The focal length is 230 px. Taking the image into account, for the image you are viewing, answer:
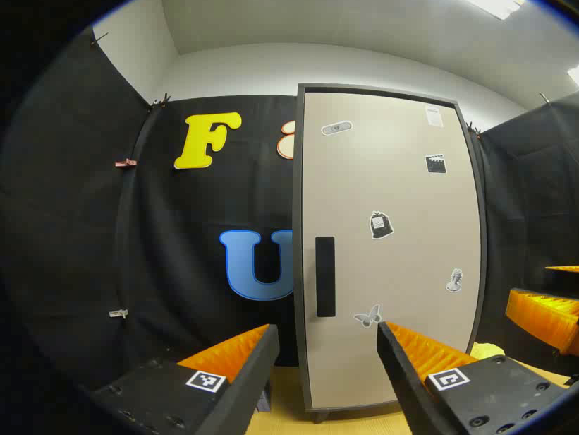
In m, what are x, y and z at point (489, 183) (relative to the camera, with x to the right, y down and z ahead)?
(1.102, -0.228, 0.878)

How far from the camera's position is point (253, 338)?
125 mm

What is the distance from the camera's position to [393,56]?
3.749ft

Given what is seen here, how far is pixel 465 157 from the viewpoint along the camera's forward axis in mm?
351

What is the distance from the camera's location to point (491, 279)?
76.3 centimetres

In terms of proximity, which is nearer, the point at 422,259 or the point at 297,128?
the point at 422,259

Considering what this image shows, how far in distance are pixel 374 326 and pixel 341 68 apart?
4.790ft

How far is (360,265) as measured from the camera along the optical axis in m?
0.358

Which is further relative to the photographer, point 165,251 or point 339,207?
point 165,251

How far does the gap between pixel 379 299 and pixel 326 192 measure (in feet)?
0.764

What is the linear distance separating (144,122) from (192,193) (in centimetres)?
59.5

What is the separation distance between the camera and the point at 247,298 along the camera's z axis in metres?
0.799

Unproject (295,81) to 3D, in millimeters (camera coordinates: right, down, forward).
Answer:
(3, -847, 1037)

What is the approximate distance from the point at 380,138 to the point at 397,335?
0.394m

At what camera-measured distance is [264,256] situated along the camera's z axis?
82.7 cm

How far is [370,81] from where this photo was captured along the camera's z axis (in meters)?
1.054

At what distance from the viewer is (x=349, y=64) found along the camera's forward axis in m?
1.076

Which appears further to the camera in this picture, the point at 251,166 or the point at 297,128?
the point at 251,166

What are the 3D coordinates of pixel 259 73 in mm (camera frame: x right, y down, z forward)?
(-207, -926, 1045)

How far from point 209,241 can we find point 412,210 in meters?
0.720

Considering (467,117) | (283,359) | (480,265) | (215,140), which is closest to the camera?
(480,265)

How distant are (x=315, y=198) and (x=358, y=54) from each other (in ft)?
4.876

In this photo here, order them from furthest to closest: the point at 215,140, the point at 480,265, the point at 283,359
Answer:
the point at 215,140 → the point at 283,359 → the point at 480,265
